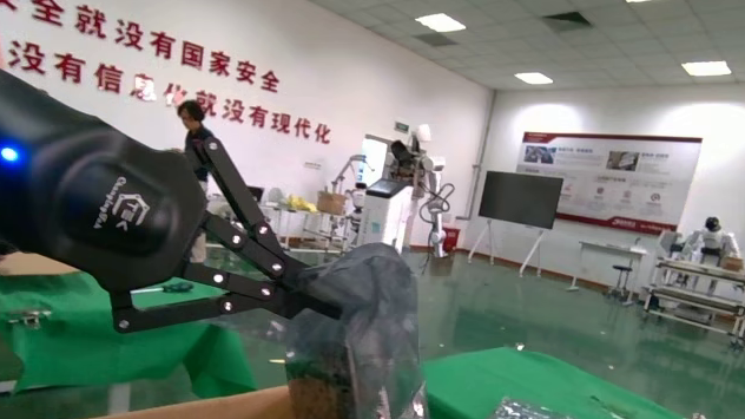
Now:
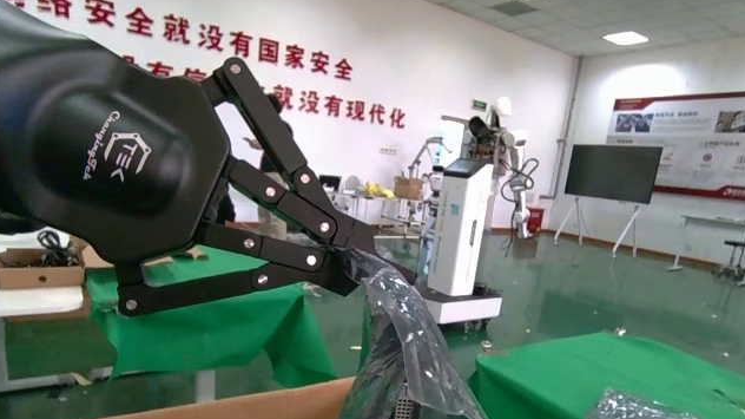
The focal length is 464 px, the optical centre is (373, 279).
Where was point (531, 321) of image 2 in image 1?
[445, 336]
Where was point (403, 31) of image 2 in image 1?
[331, 50]
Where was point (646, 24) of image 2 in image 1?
[551, 67]
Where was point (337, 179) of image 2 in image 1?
[260, 191]
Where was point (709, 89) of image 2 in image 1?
[601, 130]
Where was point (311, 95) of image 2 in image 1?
[236, 103]
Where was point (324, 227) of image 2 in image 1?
[276, 267]
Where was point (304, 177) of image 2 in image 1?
[262, 229]
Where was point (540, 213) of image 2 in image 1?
[456, 232]
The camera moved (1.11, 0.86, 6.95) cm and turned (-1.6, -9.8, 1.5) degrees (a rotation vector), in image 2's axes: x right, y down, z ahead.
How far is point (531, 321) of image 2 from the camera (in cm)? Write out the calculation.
Match in image 1: (445, 336)
Lens distortion: small
With the camera's turn undone = (445, 336) rotated by (1.6, 9.8, -1.5) degrees = (530, 322)
Shift in x = 530 − 531 = -1 px, too small to triangulate
Depth ≈ 363.0 cm
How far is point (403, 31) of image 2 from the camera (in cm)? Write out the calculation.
Match in image 1: (331, 50)
Lens distortion: small
With the camera's turn undone = (331, 50) rotated by (1.6, 9.8, -1.5) degrees = (404, 34)
Shift in y = 34 − 31 = 3 px, too small to triangulate
Depth ≈ 613.9 cm
